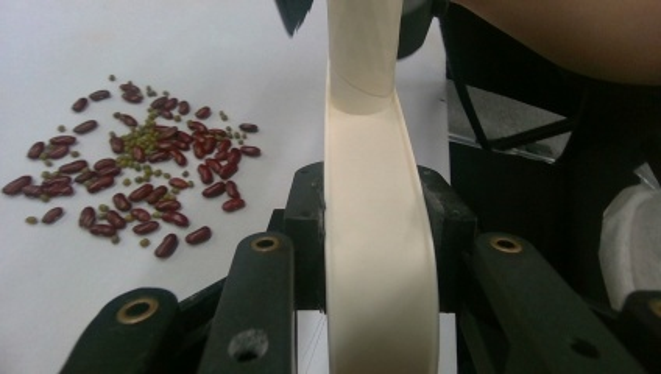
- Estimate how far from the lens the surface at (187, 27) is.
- Approximately 14.5 in
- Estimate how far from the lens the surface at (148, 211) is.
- Approximately 8.7 in
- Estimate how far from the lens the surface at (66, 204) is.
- Approximately 8.5 in
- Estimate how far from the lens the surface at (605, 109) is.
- Approximately 13.9 in
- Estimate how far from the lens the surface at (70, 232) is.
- Approximately 8.1 in
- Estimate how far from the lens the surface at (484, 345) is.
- Approximately 2.6 in
